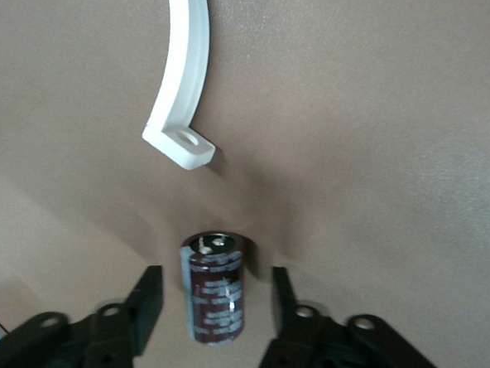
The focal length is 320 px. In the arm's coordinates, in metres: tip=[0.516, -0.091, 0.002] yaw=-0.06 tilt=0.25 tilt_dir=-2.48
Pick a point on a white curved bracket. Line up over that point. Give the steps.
White curved bracket: at (181, 78)
Going straight down, the gripper lands at: (215, 294)
Gap right in the picture ≈ -0.006 m
Gap up in the picture ≈ 0.106 m
Picture right, in the arm's axes = (cos(yaw), sin(yaw)) = (cos(-0.06), sin(-0.06)) = (0.998, -0.060)
Picture up, in the arm's axes = (-sin(yaw), cos(yaw)) = (0.060, 0.998)
Move = gap right × picture right + gap up × picture up = -0.006 × (0.998, -0.060) + 0.106 × (0.060, 0.998) = (0.000, 0.106) m
Goal = tip + move = (0.516, -0.091) + (0.000, 0.106) = (0.516, 0.015) m
Length of the move = √(0.000² + 0.106²) = 0.106 m
Lined up before moving (within 0.02 m)? 0.106 ≥ 0.02, so no
